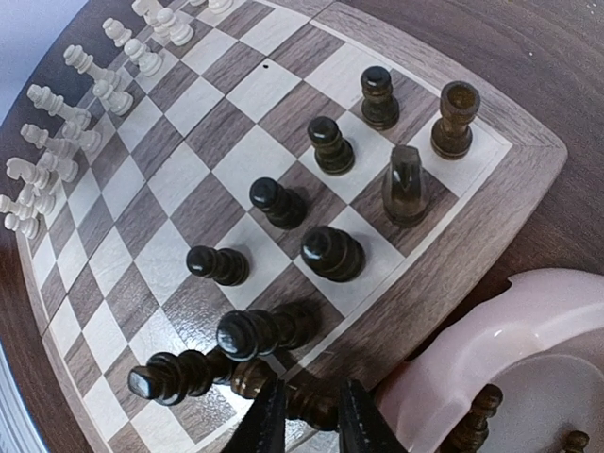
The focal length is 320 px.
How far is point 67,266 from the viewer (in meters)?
0.16

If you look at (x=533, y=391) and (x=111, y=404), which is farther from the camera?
(x=111, y=404)

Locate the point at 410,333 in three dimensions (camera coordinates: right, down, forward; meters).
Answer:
(0.036, 0.039, 0.105)

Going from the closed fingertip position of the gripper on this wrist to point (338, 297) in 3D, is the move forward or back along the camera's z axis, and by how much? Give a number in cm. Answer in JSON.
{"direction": "forward", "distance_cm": 2.3}

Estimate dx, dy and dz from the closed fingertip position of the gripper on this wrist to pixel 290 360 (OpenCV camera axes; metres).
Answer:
(-0.008, -0.003, 0.022)

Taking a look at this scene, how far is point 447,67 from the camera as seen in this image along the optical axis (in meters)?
0.12

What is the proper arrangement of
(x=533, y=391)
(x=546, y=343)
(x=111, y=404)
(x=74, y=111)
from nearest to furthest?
(x=546, y=343)
(x=533, y=391)
(x=111, y=404)
(x=74, y=111)

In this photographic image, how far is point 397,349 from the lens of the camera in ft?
0.34

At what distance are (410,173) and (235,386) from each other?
9.3 centimetres

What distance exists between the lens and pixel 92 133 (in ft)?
0.57

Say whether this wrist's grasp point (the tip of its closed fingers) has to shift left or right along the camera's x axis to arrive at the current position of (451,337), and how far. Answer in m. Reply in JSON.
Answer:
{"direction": "right", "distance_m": 0.047}

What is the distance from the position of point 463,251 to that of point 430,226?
0.050 feet

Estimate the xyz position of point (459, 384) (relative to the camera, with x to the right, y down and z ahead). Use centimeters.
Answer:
(4.4, 4.6, 7.7)

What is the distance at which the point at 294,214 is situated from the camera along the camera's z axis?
4.72 inches

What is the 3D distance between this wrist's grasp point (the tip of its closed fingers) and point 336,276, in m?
0.04

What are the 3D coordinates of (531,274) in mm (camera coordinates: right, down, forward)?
(93, 21, 109)

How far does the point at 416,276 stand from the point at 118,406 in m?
0.16

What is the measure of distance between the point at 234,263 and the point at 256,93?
0.276ft

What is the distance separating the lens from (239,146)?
0.14 meters

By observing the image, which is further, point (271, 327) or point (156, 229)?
point (156, 229)

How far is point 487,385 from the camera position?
0.10 metres

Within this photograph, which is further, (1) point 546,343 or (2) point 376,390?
(2) point 376,390

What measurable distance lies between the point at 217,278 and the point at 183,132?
0.09 m

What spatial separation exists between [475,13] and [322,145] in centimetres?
15.5

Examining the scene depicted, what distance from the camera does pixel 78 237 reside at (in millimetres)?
166

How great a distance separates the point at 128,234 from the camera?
0.497 feet

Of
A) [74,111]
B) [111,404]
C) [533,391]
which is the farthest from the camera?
[74,111]
